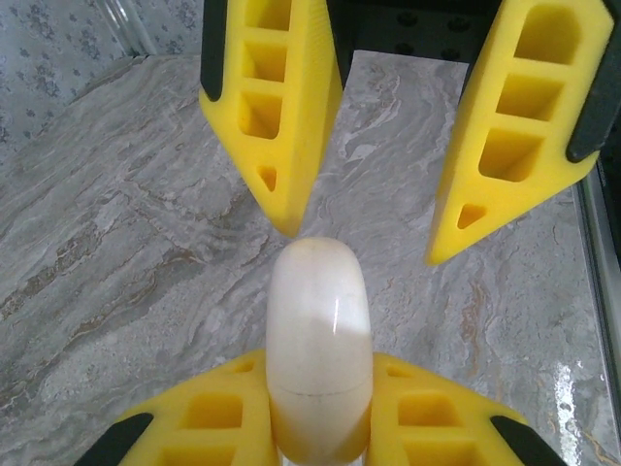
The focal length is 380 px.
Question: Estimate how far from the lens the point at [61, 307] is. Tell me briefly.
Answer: Maybe 35.8 cm.

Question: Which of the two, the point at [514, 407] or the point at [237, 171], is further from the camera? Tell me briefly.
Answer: The point at [237, 171], by depth.

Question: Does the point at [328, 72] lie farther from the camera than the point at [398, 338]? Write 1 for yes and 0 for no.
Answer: 0

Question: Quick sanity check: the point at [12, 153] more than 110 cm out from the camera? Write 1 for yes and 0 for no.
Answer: 0

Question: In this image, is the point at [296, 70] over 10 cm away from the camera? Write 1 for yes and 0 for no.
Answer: 0

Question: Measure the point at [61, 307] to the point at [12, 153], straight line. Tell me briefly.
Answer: Straight line: 35.1 cm.

